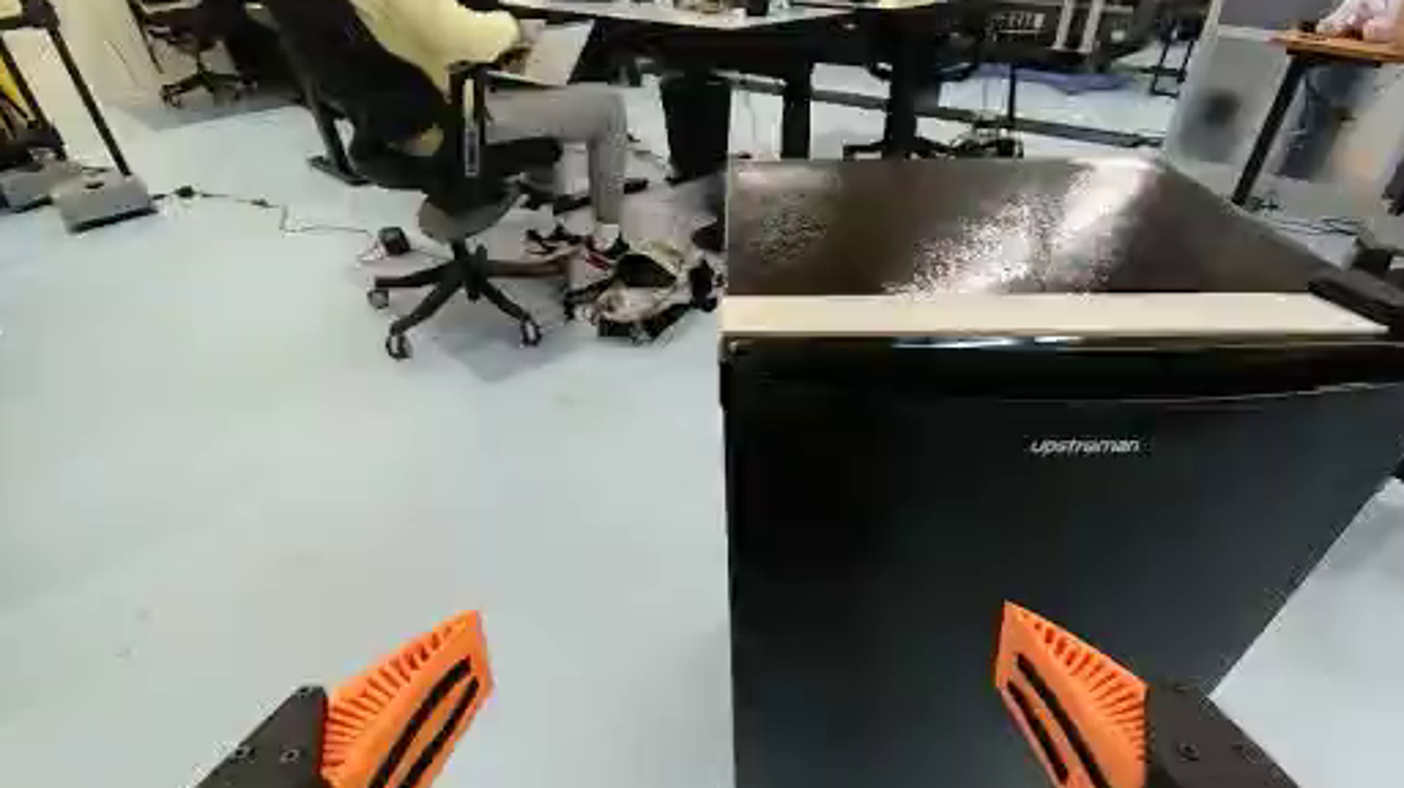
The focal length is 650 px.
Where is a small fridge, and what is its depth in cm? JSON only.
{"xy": [1060, 389], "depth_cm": 40.0}
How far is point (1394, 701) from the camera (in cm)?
108.1
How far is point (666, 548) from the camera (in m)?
1.350
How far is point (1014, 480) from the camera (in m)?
0.442
